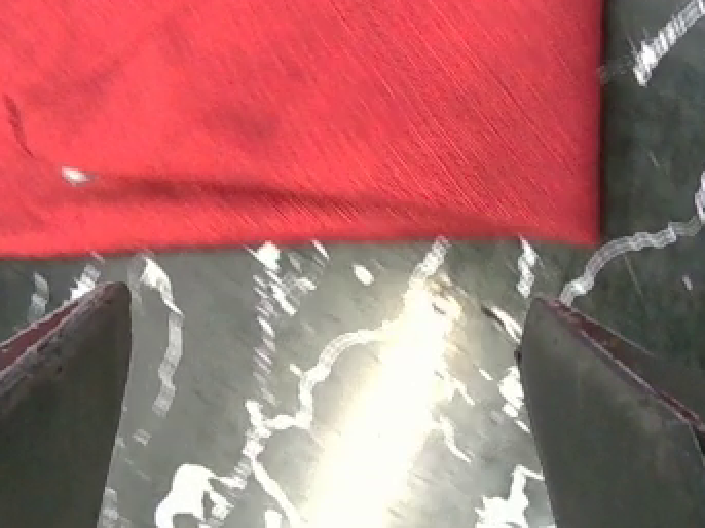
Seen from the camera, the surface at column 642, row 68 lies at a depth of 23.1 centimetres.
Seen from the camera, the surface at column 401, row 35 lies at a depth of 25.2 centimetres.
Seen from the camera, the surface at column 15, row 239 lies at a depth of 32.8 centimetres.
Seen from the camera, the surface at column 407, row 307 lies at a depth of 25.7 centimetres.
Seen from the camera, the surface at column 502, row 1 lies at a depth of 23.2 centimetres.
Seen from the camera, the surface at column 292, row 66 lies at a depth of 27.6 centimetres.
